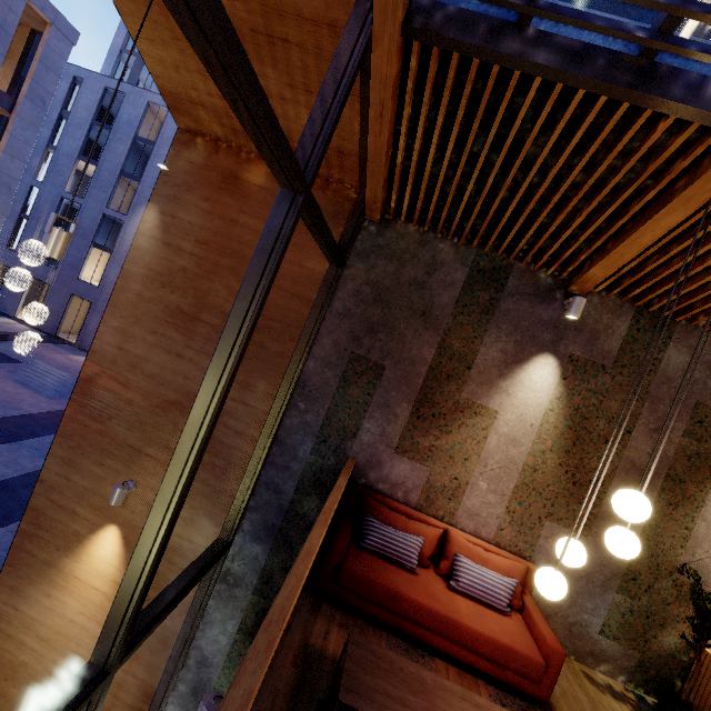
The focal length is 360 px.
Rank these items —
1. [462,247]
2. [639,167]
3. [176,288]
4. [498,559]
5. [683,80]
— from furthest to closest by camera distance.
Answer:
[176,288] → [462,247] → [498,559] → [639,167] → [683,80]

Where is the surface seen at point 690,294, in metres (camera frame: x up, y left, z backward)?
(0.66, -3.68, -3.90)

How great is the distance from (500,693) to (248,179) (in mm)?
6418

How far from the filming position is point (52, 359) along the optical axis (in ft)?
76.6

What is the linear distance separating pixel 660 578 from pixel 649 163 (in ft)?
14.8

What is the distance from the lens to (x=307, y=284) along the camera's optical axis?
187 inches

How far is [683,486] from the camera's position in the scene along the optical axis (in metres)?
4.16

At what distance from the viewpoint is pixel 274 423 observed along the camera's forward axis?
470 centimetres

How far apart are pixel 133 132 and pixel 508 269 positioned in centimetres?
3442

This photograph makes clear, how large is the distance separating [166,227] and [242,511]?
4.05 m

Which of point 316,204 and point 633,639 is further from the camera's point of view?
point 633,639

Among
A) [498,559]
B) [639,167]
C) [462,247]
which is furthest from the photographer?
[462,247]

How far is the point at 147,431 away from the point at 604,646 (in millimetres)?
6336

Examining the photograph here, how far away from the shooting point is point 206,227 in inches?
194

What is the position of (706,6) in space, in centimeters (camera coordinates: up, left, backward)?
(206, -207, -210)

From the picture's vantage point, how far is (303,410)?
4691 mm

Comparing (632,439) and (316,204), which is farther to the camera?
(632,439)

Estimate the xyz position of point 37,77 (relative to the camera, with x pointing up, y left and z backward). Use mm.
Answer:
(11534, 13192, -14734)

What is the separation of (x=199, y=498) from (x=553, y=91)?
5725 mm

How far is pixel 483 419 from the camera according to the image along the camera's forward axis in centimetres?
443

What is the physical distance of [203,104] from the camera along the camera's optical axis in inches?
175

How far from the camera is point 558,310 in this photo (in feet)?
14.4

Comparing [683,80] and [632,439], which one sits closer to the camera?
[683,80]
